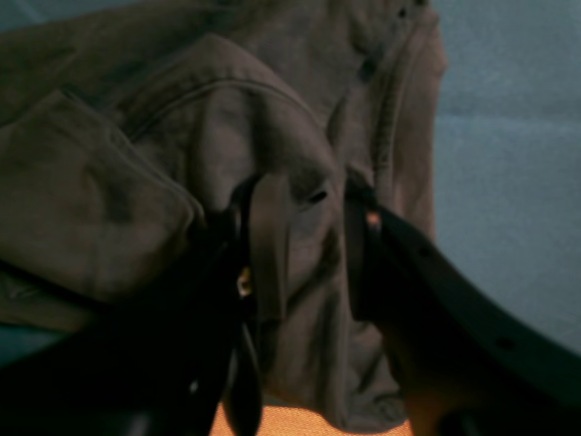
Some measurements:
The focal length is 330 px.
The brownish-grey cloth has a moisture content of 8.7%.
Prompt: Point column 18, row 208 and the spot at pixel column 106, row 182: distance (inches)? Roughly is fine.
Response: 2 in

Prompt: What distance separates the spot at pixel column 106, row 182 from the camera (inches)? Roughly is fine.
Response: 6 in

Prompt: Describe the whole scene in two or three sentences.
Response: A crumpled brownish-grey cloth with visible seams lies on a blue-grey surface. Dark, blurry gripper parts reach in from the bottom of the view, close to the cloth. A small patch of orange shows at the bottom edge.

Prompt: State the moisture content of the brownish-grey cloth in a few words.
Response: 8.7%

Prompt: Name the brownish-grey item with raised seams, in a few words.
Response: A piece of fabric, likely a garment

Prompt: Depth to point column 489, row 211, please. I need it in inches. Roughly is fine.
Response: 7 in

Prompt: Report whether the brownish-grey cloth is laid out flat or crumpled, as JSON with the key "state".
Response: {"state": "crumpled"}

